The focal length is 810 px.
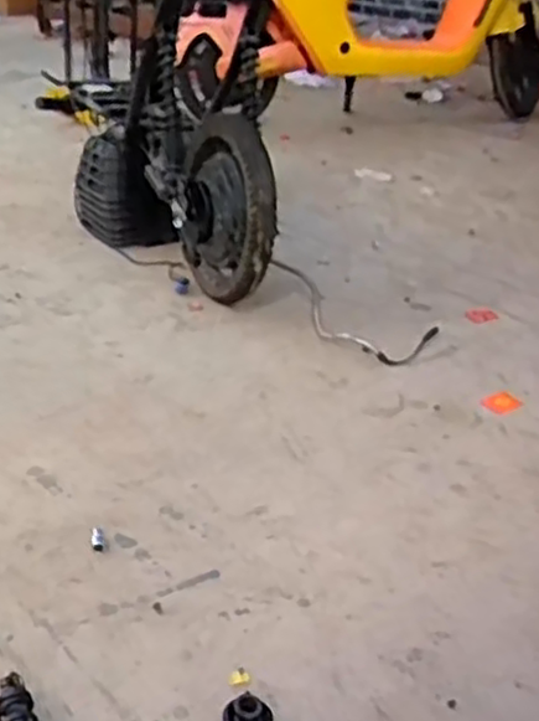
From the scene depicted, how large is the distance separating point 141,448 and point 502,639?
630mm

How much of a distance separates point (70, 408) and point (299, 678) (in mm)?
684

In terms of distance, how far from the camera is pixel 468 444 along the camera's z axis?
1426 mm

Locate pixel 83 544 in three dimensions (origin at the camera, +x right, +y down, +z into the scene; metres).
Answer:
(-0.265, 0.261, 1.111)

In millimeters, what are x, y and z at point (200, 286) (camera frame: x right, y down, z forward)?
(-160, -166, 1860)

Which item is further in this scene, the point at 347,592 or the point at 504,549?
the point at 504,549

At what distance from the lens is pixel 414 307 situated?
6.272 ft

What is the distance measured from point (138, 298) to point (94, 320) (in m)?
0.142

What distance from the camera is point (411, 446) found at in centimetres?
141.2

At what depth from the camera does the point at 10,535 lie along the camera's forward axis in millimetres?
1119

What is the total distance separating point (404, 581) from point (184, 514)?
1.107ft

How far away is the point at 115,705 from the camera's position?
2.894ft

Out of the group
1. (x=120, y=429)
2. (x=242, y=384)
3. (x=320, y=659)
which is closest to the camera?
(x=320, y=659)

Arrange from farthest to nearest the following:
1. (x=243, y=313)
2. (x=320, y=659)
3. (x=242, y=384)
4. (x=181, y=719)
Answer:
(x=243, y=313), (x=242, y=384), (x=320, y=659), (x=181, y=719)

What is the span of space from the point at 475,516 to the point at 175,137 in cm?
101.3

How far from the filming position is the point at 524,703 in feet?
3.106

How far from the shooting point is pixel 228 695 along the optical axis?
0.900 metres

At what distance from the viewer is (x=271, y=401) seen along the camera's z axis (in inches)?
59.40

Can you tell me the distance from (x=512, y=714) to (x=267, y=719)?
292mm

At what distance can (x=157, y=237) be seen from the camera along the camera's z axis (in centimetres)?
209.4

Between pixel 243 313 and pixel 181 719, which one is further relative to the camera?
pixel 243 313

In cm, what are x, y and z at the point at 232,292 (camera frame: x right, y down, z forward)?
(-8.3, -14.4, 177.5)
